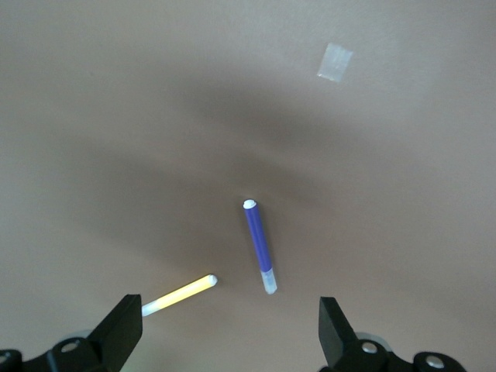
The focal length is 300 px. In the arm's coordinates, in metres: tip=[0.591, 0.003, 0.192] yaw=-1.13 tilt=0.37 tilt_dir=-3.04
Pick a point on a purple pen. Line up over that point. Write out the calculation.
Purple pen: pixel (250, 205)
Spot straight below the gripper: (261, 172)
Error right in the picture ≈ -0.012 m
Error up in the picture ≈ -0.040 m
Picture right, in the arm's axes = (cos(yaw), sin(yaw)) = (cos(-1.13), sin(-1.13)) = (0.427, -0.904)
Picture up, in the arm's axes = (-sin(yaw), cos(yaw)) = (0.904, 0.427)
Move = error right × picture right + error up × picture up = -0.012 × (0.427, -0.904) + (-0.040) × (0.904, 0.427) = (-0.041, -0.006) m
New position = tip + move = (0.591, 0.003) + (-0.041, -0.006) = (0.550, -0.003) m
Length of the move = √((-0.041)² + (-0.006)²) = 0.041 m
Lined up to begin with (within 0.02 m)? 0.041 ≥ 0.02, so no
